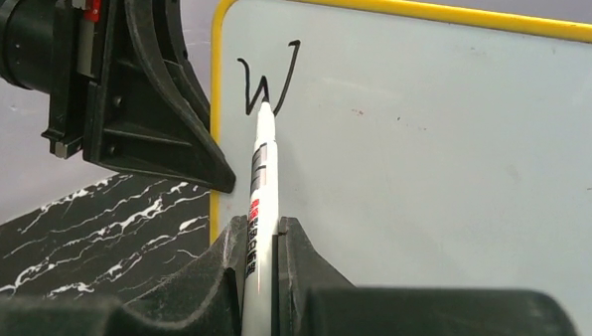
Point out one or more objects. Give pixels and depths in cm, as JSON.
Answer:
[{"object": "marker", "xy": [262, 161], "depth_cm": 16.3}]

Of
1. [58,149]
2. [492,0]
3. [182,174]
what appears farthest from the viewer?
[492,0]

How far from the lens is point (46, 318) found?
3.2cm

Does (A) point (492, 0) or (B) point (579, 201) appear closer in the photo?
(B) point (579, 201)

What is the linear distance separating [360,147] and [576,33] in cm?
10.0

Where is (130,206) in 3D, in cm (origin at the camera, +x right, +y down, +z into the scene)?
(-22.2, 5.1, 57.1)

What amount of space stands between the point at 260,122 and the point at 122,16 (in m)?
0.091

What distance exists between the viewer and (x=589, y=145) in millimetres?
172

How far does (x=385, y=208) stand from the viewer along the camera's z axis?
0.224 metres

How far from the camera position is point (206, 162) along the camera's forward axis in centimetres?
24.9

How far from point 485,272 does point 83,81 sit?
22.6 cm

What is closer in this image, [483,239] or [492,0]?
[483,239]

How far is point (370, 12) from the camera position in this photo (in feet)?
0.623

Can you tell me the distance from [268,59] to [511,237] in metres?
0.145

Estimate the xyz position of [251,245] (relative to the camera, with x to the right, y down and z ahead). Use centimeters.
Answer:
(-1.2, 2.1, 11.8)

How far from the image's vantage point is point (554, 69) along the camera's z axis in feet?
0.546

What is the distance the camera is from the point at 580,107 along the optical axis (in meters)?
0.168

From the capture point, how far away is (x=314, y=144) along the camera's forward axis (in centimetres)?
22.7
